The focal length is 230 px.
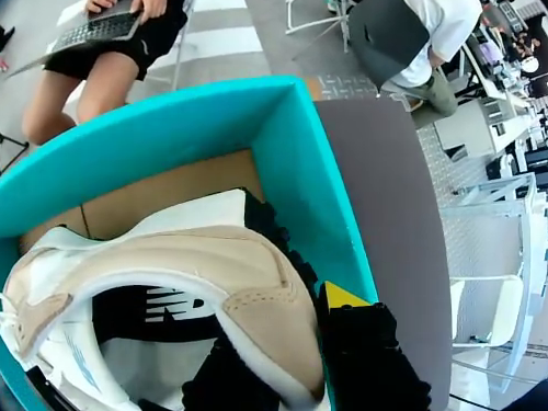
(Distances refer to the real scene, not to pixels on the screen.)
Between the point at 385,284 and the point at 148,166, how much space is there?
0.344 meters

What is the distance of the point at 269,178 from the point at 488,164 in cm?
314.0

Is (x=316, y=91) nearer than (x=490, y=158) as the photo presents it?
Yes

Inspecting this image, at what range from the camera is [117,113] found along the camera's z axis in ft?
0.315

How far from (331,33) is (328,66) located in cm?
35.9

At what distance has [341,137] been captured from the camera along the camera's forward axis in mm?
309

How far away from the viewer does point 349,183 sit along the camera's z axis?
0.999 ft

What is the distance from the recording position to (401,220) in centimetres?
32.9

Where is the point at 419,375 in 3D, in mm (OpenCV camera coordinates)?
(296, 381, 325)

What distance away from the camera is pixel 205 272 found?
0.072 m

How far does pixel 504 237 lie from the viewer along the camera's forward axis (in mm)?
1991

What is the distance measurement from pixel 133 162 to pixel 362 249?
0.185 metres

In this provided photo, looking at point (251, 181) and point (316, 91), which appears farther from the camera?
point (316, 91)

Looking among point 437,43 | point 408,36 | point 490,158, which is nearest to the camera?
point 437,43

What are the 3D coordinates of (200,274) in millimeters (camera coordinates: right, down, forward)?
(-25, 22, 71)

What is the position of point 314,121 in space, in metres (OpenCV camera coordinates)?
(0.023, -0.050, 0.129)

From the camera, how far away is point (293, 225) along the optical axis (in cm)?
20.8

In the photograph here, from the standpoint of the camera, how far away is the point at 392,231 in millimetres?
322

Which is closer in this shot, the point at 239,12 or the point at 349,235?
the point at 349,235

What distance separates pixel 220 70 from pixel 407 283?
48.02 inches

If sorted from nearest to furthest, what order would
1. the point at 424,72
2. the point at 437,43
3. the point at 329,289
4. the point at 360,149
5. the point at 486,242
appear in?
the point at 329,289
the point at 360,149
the point at 437,43
the point at 424,72
the point at 486,242

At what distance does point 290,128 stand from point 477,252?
261.7cm

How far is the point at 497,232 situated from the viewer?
188.4 centimetres
